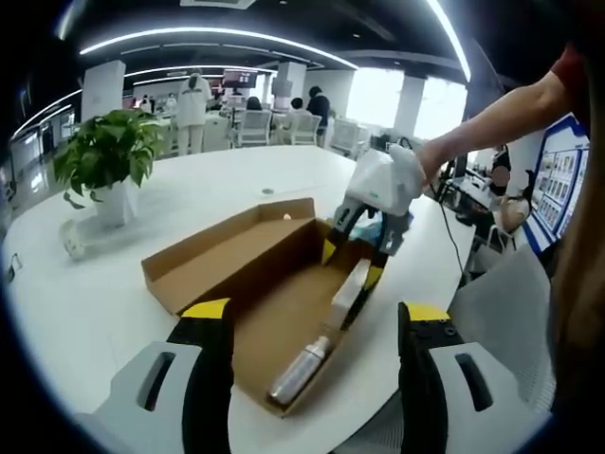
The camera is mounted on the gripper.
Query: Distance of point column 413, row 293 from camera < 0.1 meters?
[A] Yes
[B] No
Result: B
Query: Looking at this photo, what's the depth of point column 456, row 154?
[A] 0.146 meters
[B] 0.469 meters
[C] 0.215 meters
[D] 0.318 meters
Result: C
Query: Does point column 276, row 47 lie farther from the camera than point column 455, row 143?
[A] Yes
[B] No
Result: A
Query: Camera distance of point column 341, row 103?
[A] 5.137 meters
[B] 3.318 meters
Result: A
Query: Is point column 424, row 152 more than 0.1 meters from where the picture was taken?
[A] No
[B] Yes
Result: B
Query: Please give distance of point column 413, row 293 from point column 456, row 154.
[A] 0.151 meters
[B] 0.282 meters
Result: B
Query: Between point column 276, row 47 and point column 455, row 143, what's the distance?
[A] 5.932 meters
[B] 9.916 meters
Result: A
